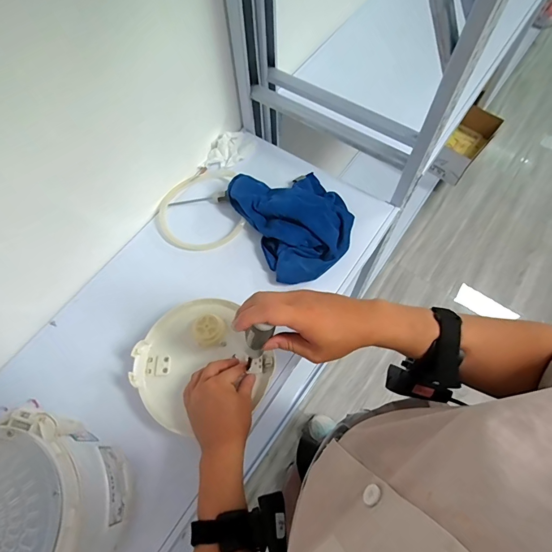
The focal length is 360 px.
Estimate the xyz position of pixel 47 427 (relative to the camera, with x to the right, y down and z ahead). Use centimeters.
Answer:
(-25.2, 16.7, 39.6)

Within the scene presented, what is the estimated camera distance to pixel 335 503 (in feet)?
0.947

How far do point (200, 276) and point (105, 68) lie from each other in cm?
40.3

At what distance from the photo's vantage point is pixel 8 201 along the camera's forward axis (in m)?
0.629

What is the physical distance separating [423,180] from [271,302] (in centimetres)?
163.8

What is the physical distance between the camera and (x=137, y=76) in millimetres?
663

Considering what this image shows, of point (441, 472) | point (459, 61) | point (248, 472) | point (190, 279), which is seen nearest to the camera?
point (441, 472)

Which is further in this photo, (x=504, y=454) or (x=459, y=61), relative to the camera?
(x=459, y=61)

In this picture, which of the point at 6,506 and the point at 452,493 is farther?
the point at 6,506

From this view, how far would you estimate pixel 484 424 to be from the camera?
246 millimetres

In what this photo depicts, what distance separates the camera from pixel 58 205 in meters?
0.679

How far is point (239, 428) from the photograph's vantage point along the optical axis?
1.484ft

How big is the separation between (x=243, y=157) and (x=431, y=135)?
383mm

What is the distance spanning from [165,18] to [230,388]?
0.619m

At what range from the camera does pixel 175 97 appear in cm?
71.0

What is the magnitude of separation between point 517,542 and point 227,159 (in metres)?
0.762

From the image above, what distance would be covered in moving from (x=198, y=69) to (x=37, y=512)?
2.365 feet

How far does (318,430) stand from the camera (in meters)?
1.382

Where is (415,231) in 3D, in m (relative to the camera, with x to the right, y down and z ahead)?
(0.712, -0.226, 1.839)

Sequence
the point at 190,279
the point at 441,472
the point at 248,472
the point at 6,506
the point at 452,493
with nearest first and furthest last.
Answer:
the point at 452,493 < the point at 441,472 < the point at 6,506 < the point at 190,279 < the point at 248,472

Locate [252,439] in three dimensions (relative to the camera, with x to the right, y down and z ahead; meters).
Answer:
(-0.090, 0.636, 1.399)

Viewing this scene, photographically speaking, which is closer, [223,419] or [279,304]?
[279,304]

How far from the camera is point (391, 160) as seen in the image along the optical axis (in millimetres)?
668
